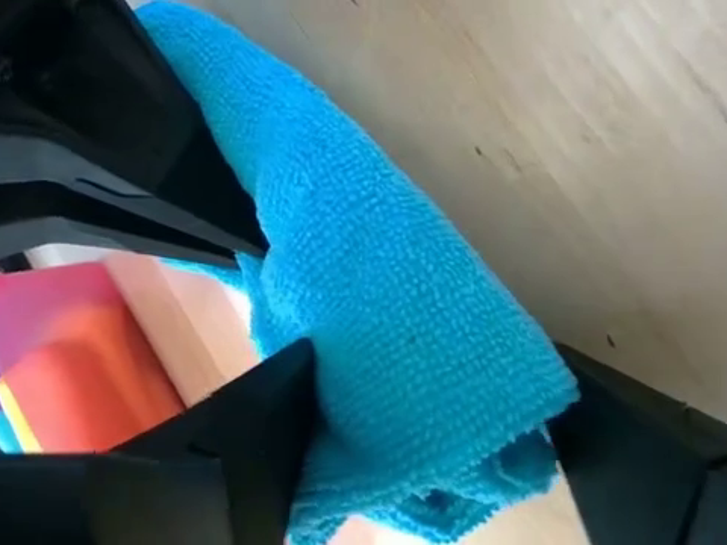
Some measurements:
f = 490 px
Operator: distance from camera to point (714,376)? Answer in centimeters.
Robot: 8.3
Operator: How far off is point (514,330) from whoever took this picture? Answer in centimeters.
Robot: 7.7
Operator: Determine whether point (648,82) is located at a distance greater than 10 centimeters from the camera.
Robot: No
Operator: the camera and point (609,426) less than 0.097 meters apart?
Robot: Yes
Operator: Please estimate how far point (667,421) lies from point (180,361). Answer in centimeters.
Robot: 24.8
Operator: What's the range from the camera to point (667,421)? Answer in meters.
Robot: 0.064
